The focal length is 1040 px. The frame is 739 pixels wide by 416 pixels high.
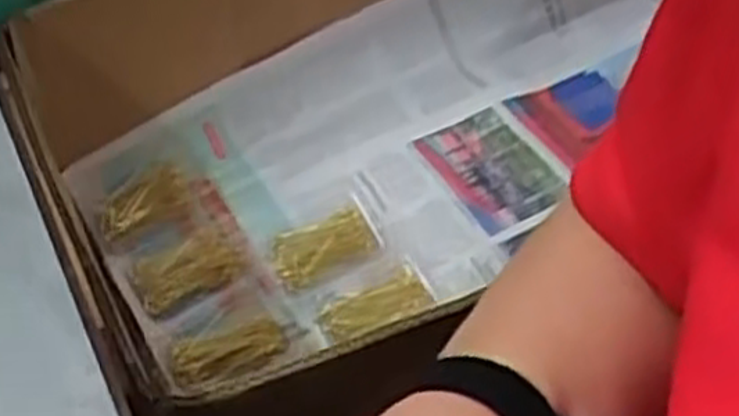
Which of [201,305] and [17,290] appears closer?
[17,290]

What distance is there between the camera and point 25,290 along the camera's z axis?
435 mm

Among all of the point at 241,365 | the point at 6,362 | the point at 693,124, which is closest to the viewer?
the point at 693,124

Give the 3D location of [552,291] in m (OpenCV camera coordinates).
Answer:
(0.069, 0.032, 0.397)

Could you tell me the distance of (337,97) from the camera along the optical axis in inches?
30.96

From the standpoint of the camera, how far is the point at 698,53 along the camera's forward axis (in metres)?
0.339

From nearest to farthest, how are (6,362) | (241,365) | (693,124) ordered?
(693,124) < (6,362) < (241,365)

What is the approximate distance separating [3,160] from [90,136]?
38.8 centimetres

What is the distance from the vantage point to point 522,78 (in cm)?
82.2

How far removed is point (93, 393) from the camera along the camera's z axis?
39.2 cm

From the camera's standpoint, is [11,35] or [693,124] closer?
[693,124]

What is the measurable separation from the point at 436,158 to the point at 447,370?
0.425 meters

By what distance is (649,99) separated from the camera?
0.371 m

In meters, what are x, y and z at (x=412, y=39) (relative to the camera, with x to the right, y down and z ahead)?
(0.033, -0.129, 0.812)

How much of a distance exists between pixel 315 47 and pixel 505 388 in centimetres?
46.3

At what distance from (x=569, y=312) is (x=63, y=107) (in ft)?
1.708

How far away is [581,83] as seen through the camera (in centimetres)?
82.3

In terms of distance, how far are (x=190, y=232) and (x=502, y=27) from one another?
29.6 cm

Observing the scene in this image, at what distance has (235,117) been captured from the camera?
79.4cm

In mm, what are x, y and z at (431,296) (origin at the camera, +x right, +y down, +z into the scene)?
(42, 59, 701)

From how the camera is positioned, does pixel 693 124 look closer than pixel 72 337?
Yes

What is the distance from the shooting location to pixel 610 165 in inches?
15.77

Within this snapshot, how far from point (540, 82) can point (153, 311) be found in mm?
349
